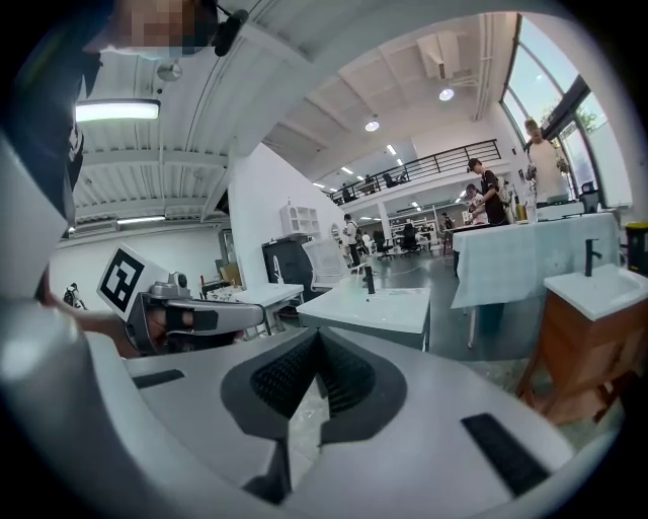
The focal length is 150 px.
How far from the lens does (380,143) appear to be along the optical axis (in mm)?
4841

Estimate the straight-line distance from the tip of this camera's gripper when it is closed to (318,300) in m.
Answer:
0.933

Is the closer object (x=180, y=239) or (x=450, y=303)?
(x=450, y=303)

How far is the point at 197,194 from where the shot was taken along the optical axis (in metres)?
2.715

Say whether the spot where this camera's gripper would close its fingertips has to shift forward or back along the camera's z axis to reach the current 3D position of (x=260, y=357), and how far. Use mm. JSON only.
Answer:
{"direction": "back", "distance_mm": 45}

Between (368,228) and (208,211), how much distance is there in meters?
5.895

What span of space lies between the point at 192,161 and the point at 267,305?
2.216 meters

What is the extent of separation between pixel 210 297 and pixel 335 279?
162.9 centimetres

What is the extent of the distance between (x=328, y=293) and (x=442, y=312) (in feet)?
3.790

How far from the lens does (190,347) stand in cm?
11.3

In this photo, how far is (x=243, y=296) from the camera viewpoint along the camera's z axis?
1387 millimetres

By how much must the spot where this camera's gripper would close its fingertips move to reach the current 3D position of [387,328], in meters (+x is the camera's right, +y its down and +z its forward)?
(0.268, 0.246, 0.434)

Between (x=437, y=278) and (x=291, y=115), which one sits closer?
(x=437, y=278)

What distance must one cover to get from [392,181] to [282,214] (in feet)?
15.923

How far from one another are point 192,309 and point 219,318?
0.089 feet

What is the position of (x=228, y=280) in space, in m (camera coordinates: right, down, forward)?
(-1.590, 0.458, 2.351)

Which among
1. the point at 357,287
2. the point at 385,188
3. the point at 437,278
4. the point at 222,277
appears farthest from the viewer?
the point at 385,188

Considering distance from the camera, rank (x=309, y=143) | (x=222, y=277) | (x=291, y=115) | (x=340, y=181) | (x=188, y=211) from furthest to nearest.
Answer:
(x=340, y=181)
(x=309, y=143)
(x=291, y=115)
(x=188, y=211)
(x=222, y=277)

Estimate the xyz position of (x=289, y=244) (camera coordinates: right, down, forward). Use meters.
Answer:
(-0.383, -0.104, 1.777)

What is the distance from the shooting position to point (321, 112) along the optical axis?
3.742 meters

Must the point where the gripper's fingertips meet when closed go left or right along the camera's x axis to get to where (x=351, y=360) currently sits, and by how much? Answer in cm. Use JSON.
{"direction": "right", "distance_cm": 2.4}

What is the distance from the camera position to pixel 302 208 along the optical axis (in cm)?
348.3

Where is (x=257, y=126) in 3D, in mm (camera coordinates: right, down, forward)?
(-741, -1483, 1391)

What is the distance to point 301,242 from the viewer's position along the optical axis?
1.778 m

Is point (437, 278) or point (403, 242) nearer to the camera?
point (437, 278)

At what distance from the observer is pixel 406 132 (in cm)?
425.8

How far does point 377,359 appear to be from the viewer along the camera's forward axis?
0.210 feet
